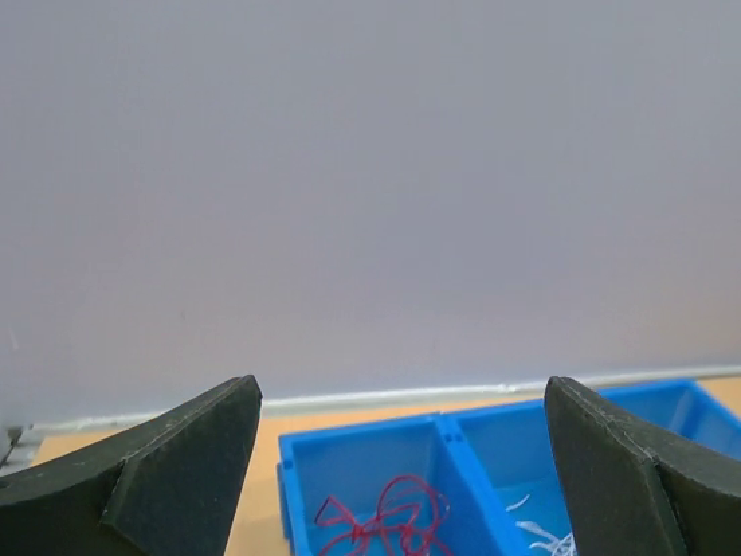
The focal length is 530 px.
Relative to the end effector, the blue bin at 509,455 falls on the right.
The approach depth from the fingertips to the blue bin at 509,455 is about 16 centimetres.
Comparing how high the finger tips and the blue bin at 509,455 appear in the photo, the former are higher.
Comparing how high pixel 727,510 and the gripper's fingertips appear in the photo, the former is lower.
